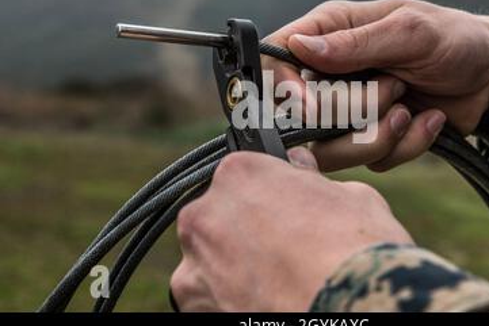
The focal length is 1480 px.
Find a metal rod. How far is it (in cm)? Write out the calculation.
Position in the image: (172, 35)
Endpoints: (117, 30), (229, 41)
Span in pixels = sqrt((229 - 117)^2 + (41 - 30)^2) = 113 px
Actual span: about 5.1 cm
Distance from the camera = focal length * actual span / span in pixels = 1480 * 5.1 / 113 = 66.8 cm
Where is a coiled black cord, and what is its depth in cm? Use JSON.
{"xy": [202, 169], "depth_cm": 68.7}
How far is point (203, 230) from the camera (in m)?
0.573
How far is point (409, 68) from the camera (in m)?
0.773
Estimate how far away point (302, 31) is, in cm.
77.0
